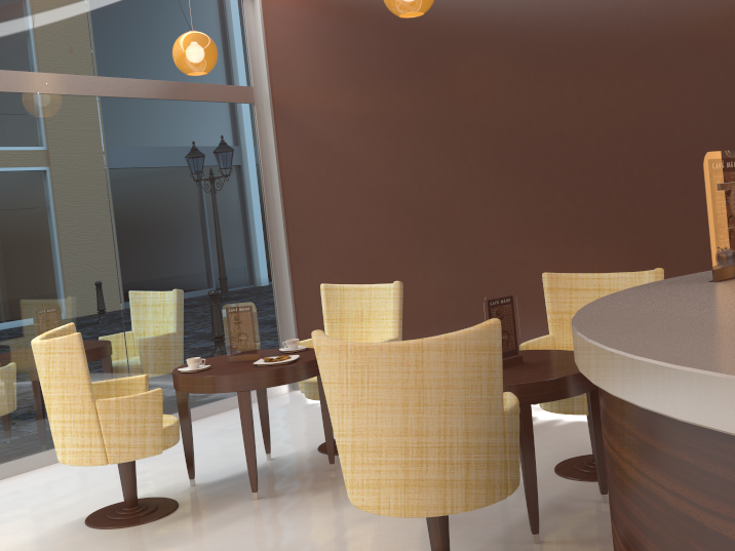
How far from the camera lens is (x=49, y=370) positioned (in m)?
4.53

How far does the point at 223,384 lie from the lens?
4.82 metres

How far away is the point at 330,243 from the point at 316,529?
3.59 m

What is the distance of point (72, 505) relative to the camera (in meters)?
5.17

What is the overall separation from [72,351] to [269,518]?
1257mm

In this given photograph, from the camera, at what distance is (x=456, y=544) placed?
153 inches

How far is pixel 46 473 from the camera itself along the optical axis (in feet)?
19.6

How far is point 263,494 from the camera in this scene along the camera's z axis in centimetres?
496

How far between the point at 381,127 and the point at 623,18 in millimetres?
2176

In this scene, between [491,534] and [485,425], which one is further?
[491,534]

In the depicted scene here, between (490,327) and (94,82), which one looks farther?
(94,82)

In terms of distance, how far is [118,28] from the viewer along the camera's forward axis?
22.1 feet

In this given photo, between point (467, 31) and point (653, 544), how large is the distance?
512cm

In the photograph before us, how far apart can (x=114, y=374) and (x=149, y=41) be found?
99.2 inches

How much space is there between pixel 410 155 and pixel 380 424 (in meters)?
4.00

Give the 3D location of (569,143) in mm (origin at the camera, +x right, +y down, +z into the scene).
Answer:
(1332, -874, 5951)

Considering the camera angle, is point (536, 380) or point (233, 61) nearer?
point (536, 380)

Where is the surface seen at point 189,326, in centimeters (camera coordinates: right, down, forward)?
(-138, 40, 715)

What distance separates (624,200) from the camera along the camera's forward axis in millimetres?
5692

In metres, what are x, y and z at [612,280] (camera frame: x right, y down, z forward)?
(1.34, 0.03, 4.94)

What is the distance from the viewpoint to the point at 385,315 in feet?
19.5

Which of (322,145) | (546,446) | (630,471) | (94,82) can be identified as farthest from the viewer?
(322,145)

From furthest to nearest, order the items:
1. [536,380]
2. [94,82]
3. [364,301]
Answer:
[94,82], [364,301], [536,380]
